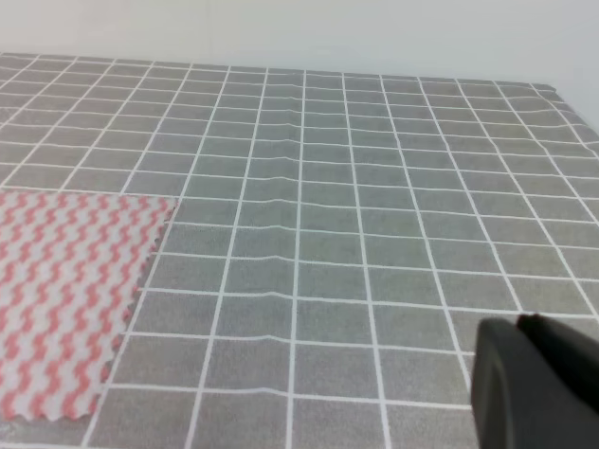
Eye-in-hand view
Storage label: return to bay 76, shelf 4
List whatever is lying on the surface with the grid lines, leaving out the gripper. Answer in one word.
Cloth
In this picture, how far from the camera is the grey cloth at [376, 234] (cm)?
42.8 centimeters
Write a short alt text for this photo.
Patterned cloth on a grey gridded surface
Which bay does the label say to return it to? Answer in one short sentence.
It goes back to bay 76.
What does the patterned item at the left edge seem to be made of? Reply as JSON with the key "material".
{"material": "fabric"}
